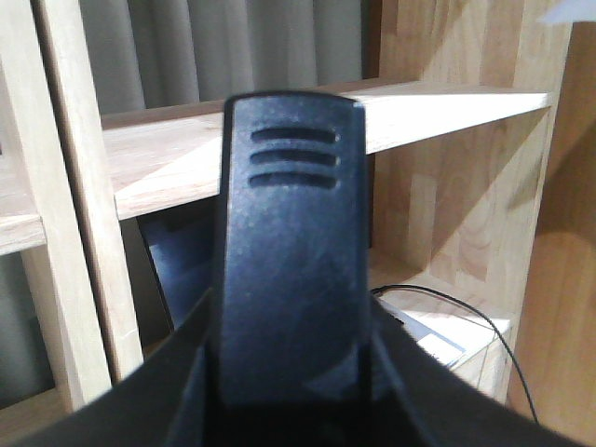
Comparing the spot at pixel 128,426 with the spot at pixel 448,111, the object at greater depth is the spot at pixel 448,111.
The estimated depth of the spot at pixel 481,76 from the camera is 649 millimetres.
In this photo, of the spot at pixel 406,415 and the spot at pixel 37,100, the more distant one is the spot at pixel 37,100.
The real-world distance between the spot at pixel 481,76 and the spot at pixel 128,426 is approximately 689 millimetres.
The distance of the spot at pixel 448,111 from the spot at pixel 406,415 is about 446 millimetres.
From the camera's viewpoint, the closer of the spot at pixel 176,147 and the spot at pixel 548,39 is the spot at pixel 176,147.
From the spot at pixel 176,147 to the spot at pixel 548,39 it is 480 millimetres.
